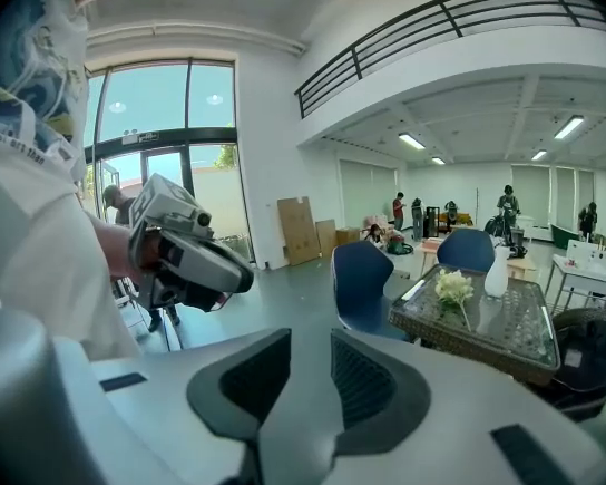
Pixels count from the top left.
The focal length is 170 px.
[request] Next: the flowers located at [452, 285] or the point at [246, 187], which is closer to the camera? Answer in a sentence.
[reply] For the flowers located at [452, 285] versus the point at [246, 187], closer to the camera is the flowers located at [452, 285].
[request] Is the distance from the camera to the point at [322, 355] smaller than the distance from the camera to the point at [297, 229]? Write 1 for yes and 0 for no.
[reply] 1
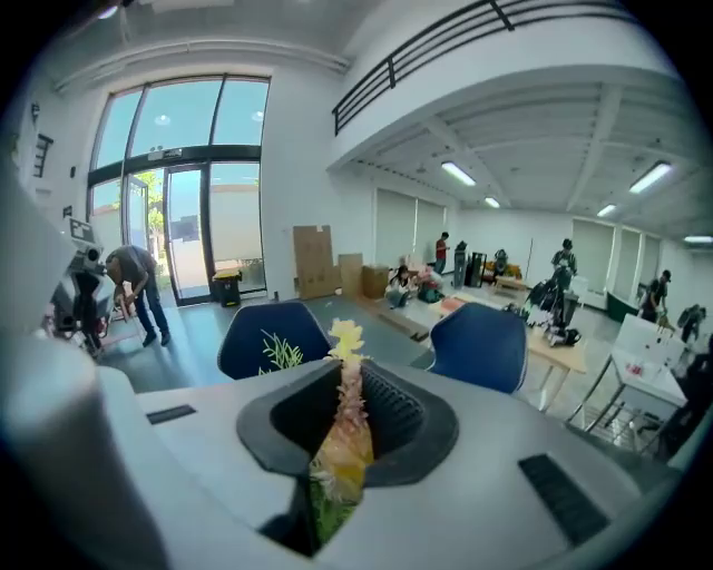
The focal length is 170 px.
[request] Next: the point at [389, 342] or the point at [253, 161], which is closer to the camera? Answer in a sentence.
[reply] For the point at [389, 342] versus the point at [253, 161], closer to the camera is the point at [389, 342].
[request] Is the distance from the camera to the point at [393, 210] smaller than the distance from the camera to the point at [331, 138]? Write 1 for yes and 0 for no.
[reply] 0
